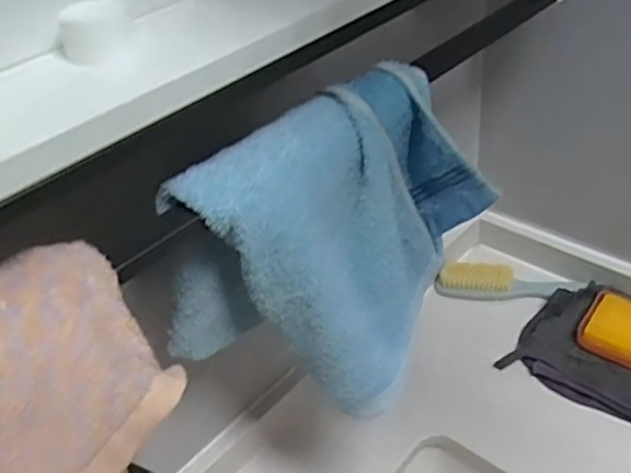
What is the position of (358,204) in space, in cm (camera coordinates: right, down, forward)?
(2.6, -1.9, 39.2)

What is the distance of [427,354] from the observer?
682mm

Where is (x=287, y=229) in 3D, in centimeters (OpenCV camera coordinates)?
(-1.5, -0.4, 35.6)

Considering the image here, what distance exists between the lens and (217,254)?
0.381 m

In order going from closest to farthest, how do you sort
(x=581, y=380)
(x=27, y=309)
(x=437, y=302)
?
(x=27, y=309) → (x=581, y=380) → (x=437, y=302)

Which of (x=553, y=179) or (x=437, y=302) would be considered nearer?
(x=437, y=302)

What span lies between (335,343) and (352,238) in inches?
2.50

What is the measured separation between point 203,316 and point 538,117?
1.759 feet

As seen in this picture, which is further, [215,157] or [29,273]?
[215,157]

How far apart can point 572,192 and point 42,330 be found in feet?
2.464

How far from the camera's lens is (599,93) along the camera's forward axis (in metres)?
0.724

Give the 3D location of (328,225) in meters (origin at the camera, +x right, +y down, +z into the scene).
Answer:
(0.007, -0.007, 0.381)

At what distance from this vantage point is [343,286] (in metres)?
0.391

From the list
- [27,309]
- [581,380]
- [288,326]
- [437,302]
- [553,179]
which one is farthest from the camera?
[553,179]

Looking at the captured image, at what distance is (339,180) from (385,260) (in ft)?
0.200

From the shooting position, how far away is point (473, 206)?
0.440 m

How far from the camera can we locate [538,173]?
851mm

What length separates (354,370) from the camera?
1.352ft

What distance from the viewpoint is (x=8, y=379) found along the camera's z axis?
10.32 inches

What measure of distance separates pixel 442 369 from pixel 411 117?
331 millimetres

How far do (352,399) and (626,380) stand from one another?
1.087 feet

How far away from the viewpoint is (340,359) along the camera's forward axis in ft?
1.328
